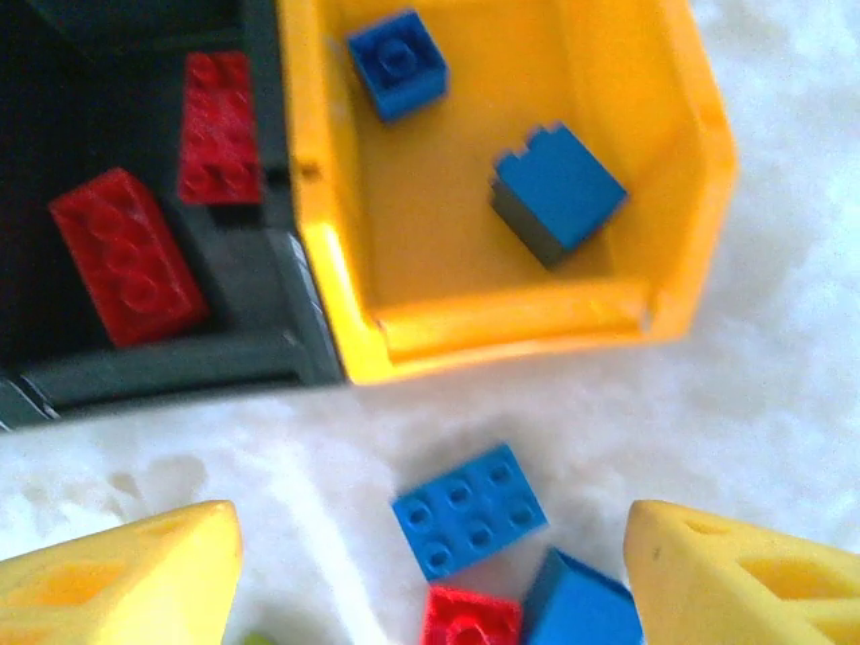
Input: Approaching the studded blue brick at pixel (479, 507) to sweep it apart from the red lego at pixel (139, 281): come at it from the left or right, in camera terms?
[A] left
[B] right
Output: A
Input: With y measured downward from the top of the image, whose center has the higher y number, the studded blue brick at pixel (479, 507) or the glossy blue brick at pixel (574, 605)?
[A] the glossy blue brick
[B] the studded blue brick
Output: A
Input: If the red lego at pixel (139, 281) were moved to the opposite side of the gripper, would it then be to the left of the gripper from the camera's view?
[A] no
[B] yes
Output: A
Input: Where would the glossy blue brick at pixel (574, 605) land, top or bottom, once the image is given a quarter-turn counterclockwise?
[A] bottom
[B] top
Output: B
